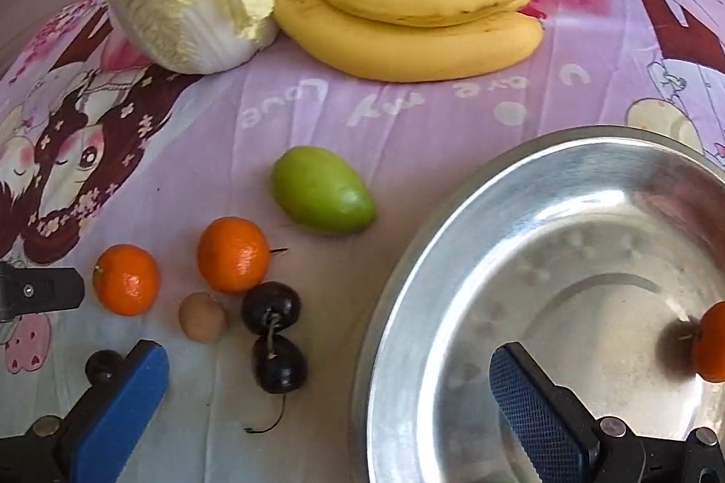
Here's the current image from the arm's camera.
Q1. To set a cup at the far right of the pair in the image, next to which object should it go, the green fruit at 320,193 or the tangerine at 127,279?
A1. the green fruit

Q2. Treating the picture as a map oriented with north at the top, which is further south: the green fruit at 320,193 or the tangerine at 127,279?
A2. the tangerine

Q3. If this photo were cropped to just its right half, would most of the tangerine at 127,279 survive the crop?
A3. no

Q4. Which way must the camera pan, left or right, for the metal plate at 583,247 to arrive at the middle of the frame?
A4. right

